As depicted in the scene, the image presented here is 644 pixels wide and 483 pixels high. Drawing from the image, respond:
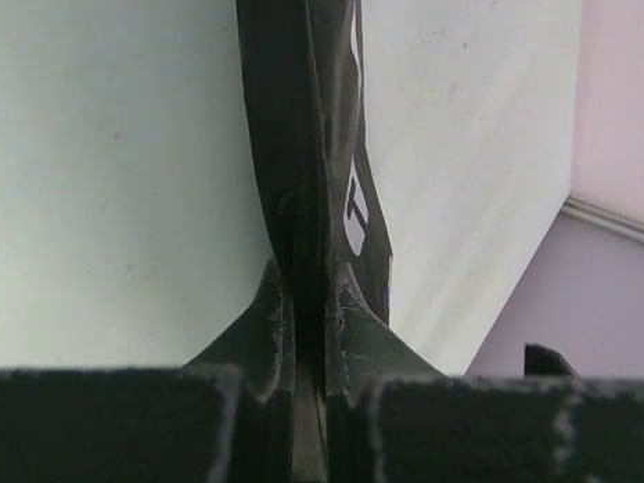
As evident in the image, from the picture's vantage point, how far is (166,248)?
27.5cm

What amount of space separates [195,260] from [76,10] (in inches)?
5.57

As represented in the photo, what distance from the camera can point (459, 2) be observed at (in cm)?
39.9

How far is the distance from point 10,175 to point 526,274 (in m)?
0.927

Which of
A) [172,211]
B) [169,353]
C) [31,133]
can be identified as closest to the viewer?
[31,133]

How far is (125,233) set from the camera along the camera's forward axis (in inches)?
9.90

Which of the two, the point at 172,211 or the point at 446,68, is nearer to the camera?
the point at 172,211

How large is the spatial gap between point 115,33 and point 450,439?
21.8 cm

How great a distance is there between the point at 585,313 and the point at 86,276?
886 millimetres

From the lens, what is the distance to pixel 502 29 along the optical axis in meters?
0.478

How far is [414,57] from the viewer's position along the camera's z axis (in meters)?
0.380

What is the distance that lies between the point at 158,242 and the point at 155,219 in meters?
0.013

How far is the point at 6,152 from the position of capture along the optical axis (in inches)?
7.71

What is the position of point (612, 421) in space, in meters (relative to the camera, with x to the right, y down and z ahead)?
(0.018, 0.011, 0.033)

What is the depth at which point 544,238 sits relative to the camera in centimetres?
100.6

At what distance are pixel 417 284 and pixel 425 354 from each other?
0.155 metres

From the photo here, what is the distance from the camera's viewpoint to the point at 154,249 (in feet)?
0.883

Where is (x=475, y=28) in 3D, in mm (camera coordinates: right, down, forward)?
(127, -177, 435)

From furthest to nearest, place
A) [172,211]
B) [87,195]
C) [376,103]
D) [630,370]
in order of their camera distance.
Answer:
[630,370] → [376,103] → [172,211] → [87,195]

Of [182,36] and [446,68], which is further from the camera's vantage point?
[446,68]

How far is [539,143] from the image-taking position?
70.2cm

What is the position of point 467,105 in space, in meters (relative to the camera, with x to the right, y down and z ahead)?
(0.132, -0.124, 0.482)

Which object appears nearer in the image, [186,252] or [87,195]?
[87,195]
